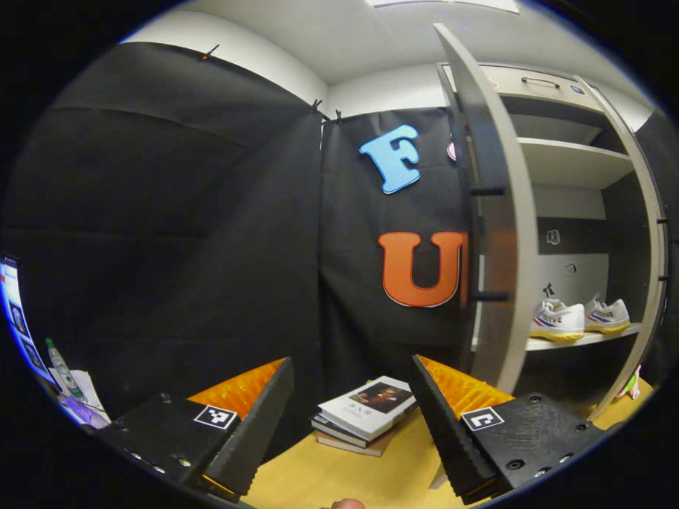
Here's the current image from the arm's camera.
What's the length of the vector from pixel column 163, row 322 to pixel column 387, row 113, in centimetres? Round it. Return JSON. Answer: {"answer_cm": 122}
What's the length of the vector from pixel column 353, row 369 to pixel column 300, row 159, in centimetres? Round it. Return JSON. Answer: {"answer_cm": 99}
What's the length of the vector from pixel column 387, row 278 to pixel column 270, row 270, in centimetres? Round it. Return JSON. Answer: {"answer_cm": 42}
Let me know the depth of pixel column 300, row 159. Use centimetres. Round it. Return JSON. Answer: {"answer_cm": 85}
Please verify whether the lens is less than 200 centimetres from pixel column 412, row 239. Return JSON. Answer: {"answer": true}
